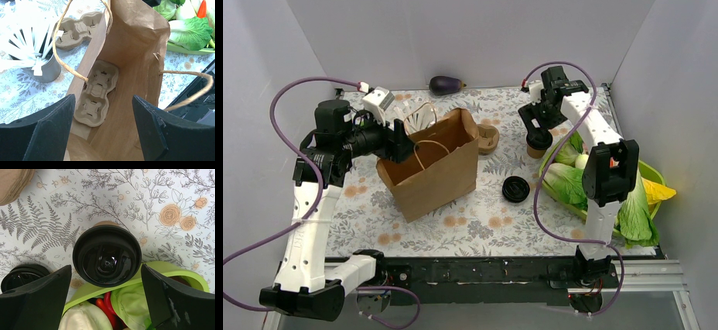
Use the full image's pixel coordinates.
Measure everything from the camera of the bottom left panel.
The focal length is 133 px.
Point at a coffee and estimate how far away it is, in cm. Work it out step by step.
Position in the image: (107, 255)
Endpoints: (76, 240), (136, 270)
Apparent size = √((136 − 76)² + (270 − 240)²) = 67 px
True size ≈ 8.4 cm
Depth = focal length × true size ÷ apparent size = 133 × 8.4 ÷ 67 = 16.7 cm
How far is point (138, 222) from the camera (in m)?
0.24
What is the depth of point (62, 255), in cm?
26.9
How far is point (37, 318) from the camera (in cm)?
7.8
